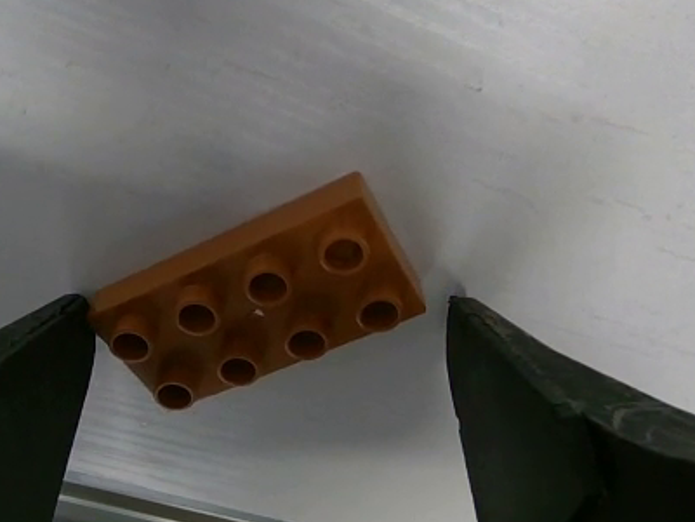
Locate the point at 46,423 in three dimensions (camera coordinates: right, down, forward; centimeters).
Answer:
(-5.4, 2.9, 11.9)

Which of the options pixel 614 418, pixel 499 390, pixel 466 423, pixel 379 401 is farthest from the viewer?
pixel 379 401

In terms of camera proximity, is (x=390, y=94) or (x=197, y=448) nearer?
(x=390, y=94)

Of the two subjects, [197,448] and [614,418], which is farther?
[197,448]

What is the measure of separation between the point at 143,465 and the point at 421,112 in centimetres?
11.7

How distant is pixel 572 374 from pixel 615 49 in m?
0.058

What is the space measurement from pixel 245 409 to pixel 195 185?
0.063 meters

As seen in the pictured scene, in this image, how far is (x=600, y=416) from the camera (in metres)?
0.084

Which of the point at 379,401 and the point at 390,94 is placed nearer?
the point at 390,94

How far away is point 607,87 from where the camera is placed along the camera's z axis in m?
0.125

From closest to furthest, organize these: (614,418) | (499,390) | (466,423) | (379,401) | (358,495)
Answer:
1. (614,418)
2. (499,390)
3. (466,423)
4. (379,401)
5. (358,495)

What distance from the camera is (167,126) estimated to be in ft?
0.404

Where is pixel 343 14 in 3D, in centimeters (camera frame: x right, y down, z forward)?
(-0.1, -4.2, 11.4)

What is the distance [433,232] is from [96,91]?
0.071 meters

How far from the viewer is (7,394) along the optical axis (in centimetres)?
10.2

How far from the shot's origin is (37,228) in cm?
13.4

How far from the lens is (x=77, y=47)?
4.47 inches

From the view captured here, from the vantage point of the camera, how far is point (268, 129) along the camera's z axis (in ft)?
0.410

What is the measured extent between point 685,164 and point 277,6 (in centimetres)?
8.3

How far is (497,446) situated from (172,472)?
0.328 ft

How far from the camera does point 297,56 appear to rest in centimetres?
11.7

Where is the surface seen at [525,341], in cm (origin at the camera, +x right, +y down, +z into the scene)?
(2.9, 1.3, 11.5)

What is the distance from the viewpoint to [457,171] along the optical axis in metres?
0.133
